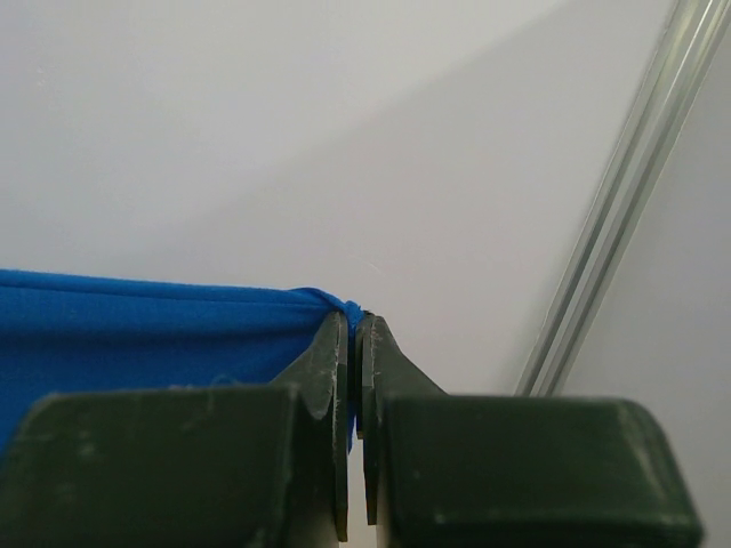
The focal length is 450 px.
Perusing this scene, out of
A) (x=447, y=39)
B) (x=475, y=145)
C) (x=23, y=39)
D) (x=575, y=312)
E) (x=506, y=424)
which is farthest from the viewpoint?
(x=575, y=312)

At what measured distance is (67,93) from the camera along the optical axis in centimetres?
28.7

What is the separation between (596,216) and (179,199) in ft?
1.228

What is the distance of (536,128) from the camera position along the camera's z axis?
15.38 inches

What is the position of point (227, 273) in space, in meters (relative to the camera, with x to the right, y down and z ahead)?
(-0.112, 0.000, 0.358)

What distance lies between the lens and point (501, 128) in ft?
1.252

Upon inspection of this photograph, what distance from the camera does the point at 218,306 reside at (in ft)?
0.505

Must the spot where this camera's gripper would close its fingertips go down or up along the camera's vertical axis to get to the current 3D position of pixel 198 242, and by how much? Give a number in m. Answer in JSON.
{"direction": "up", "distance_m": 0.042}

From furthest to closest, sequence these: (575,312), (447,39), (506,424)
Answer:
(575,312) > (447,39) > (506,424)

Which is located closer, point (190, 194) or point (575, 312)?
point (190, 194)

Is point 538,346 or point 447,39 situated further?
point 538,346

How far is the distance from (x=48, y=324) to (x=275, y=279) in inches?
9.03

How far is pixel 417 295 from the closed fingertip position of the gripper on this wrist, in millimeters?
272

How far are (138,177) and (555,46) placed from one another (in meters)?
0.346

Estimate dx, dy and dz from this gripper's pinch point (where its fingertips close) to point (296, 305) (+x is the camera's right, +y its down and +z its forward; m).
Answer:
(-0.021, -0.007, 0.002)

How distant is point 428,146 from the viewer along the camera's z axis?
0.370 metres

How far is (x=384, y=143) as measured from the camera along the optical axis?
35.8 centimetres

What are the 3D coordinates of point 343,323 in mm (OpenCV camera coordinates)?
(-7, 15, 135)

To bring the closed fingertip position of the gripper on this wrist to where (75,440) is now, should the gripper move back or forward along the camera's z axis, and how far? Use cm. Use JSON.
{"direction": "back", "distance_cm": 11.7}

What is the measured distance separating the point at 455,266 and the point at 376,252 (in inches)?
3.15

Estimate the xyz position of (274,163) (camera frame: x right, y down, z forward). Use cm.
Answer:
(-7.0, -8.3, 34.0)

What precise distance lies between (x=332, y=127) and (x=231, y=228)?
0.364 ft

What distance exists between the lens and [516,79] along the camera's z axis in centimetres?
37.0

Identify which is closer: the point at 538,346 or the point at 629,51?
the point at 629,51

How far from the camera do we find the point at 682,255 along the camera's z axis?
0.381 meters

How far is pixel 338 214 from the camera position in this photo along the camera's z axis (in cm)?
36.8

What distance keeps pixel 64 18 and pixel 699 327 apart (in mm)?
509
